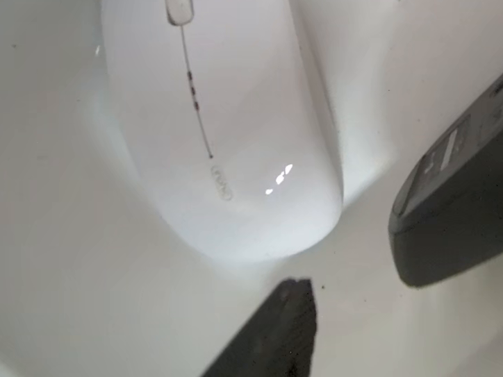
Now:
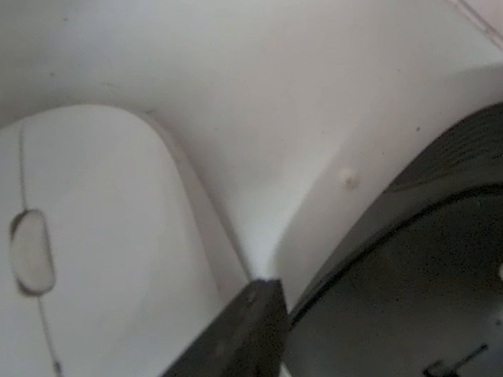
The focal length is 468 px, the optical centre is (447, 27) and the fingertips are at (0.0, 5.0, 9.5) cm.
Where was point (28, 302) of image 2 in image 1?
[173, 29]
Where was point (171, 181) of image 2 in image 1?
out of view
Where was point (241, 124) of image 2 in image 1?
out of view
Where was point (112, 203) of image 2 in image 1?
out of view
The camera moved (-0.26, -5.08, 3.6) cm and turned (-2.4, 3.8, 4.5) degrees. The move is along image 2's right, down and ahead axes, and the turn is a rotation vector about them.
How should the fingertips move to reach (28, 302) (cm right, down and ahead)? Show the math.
Match in image 1: (173, 29)
Lens distortion: small
Corrected for the turn = (173, 29) rotated by (2.4, -3.8, -4.5) degrees = (130, 33)
Disparity in y = 33 - 302 = -269 px
Pixels from centre = 33 - 27 = 6 px
Depth = (focal length · move down - pixels from centre · move ahead) / disparity = (468 · (-5.08) - 6 · 3.6) / (-269) = (-2377.44 - 21.6) / (-269) = -2399.04 / (-269) = 8.9 cm
Right of the camera ≈ -8.0 cm
Down from the camera ≈ 4.9 cm
Offset = (right, down, depth) - fingertips = (-8.0, 4.9, 8.9) - (0.0, 5.0, 9.5) = (-8.0, -0.1, -0.6) cm
Between the fingers? no
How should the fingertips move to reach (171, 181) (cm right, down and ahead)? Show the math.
Match in image 1: out of view, so can't triangulate
Estimated depth ≈ 11.3 cm
Right of the camera ≈ -6.7 cm
Down from the camera ≈ 3.5 cm
Offset = (right, down, depth) - fingertips = (-6.7, 3.5, 11.3) - (0.0, 5.0, 9.5) = (-6.7, -1.5, 1.8) cm
Between the fingers? no
